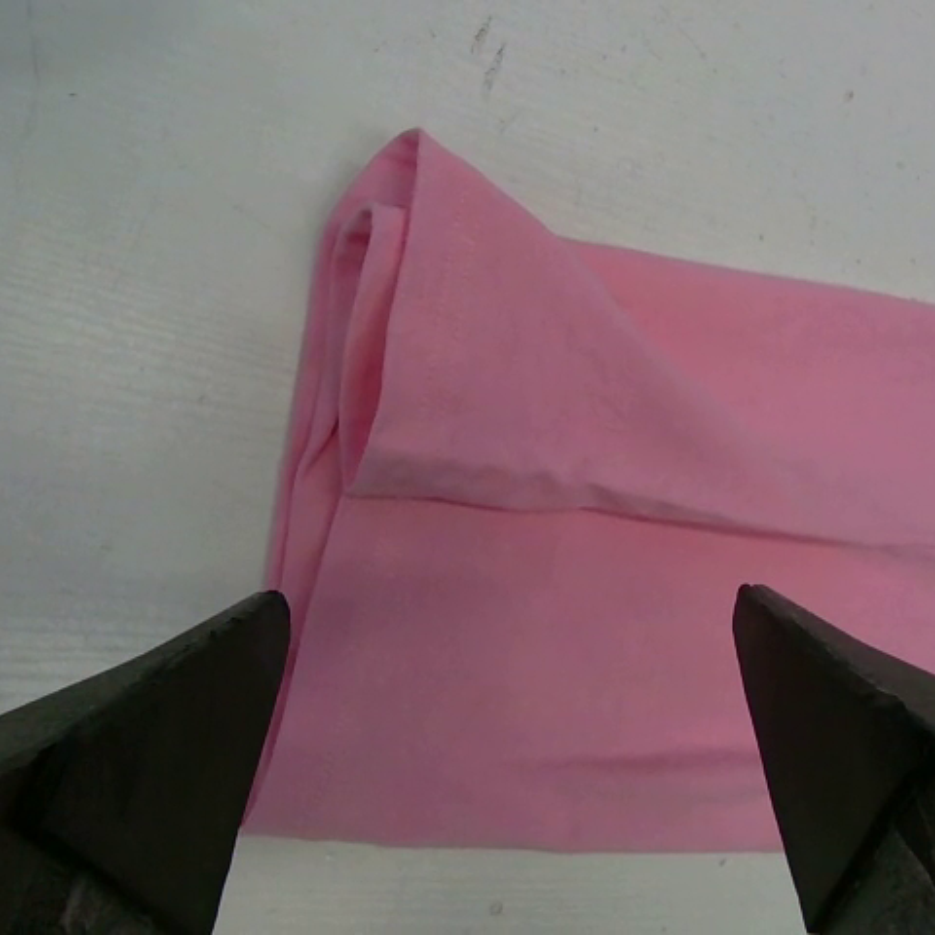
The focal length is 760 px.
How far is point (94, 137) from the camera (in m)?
0.202
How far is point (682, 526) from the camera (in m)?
0.265
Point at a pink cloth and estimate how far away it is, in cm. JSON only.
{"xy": [561, 439], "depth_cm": 22.4}
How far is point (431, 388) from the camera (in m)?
0.204
